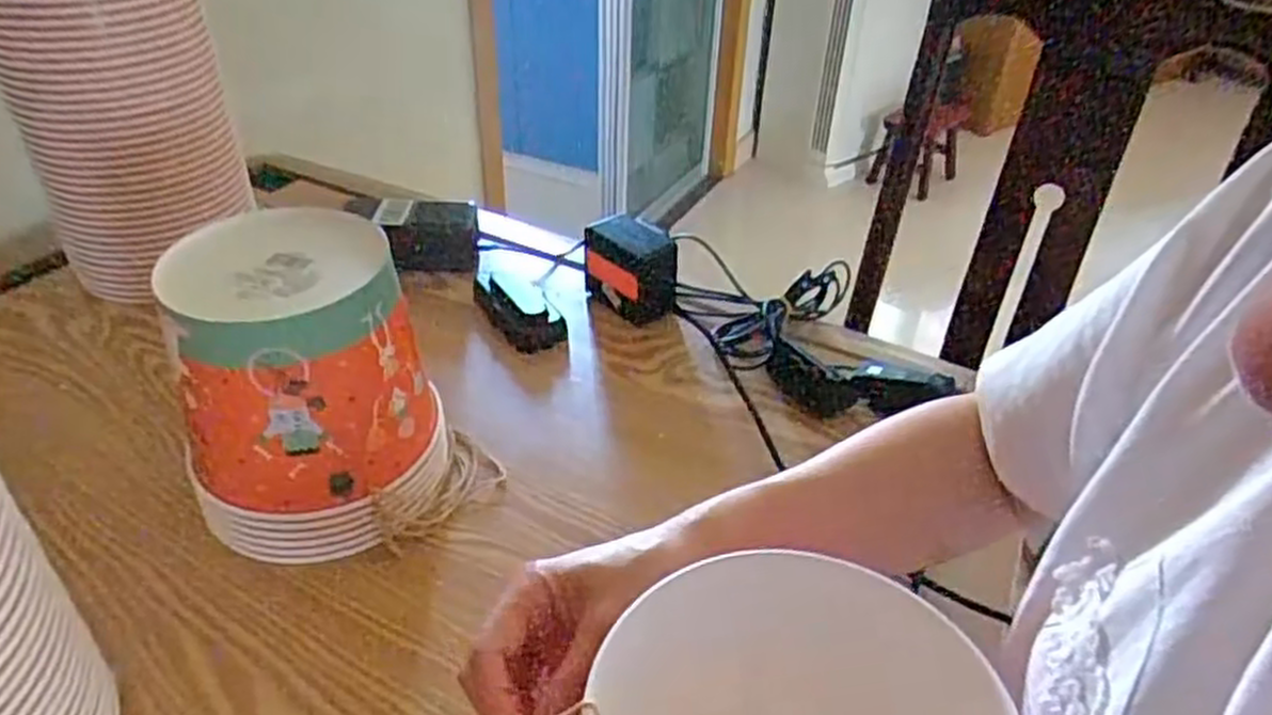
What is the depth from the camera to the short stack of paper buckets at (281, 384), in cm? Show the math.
Edges: (247, 211), (346, 557)
True span across the line of sight: about 22.5 cm
Span in pixels = sqrt((346 - 247)^2 + (557 - 211)^2) = 360 px
Focal length: about 850 px
Distance from the camera = focal length * true span / span in pixels = 850 * 22.5 / 360 = 53.1 cm
